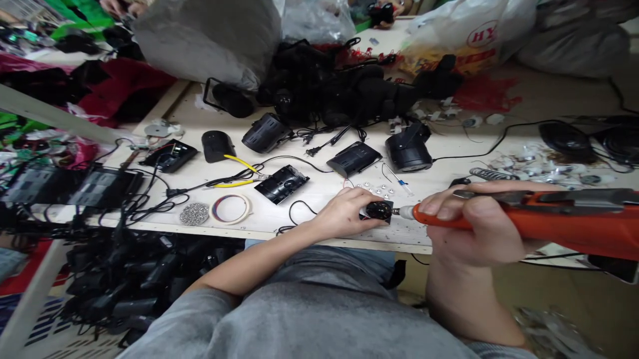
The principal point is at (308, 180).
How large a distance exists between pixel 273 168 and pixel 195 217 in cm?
23.3

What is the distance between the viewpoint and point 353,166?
1.175 ft

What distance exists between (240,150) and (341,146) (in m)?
0.280

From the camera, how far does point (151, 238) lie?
708 mm

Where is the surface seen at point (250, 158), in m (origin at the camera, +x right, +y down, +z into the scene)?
(-0.156, -0.078, 0.417)

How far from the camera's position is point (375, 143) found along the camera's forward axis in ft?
1.369

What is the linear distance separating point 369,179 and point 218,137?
1.373 feet

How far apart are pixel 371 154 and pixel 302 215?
25.3 centimetres

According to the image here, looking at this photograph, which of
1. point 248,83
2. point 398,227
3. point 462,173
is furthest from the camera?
point 248,83

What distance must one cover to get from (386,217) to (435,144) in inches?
12.65

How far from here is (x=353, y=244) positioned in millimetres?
321

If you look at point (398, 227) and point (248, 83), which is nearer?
point (398, 227)

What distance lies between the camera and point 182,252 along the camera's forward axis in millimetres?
629

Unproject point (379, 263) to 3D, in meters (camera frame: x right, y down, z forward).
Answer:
(0.187, 0.287, 0.408)

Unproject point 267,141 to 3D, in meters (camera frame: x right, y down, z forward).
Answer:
(-0.096, -0.121, 0.360)

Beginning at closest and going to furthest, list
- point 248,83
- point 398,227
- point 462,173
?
1. point 398,227
2. point 462,173
3. point 248,83

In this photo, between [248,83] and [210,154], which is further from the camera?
[248,83]

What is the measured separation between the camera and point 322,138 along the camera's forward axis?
436 mm

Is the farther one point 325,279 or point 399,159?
point 399,159

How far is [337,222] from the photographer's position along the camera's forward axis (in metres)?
0.245

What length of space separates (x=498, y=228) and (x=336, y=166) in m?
0.284

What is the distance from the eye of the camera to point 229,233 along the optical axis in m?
0.336

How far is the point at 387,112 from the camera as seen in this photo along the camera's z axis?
40.5 cm
